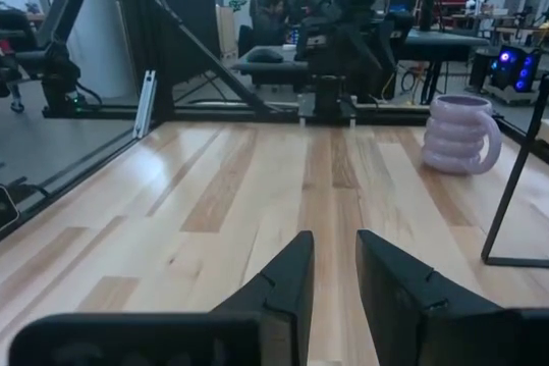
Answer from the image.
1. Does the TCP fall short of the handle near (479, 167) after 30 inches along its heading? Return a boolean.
False
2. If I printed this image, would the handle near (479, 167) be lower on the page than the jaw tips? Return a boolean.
False.
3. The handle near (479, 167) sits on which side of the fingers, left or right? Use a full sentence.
With respect to the fingers, the handle near (479, 167) is located on the right.
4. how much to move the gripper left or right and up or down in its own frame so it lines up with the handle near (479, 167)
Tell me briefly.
Move 9.1 inches to the right and 3.2 inches down.
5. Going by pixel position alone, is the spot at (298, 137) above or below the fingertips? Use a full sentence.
In the photo, the spot at (298, 137) is above the fingertips.
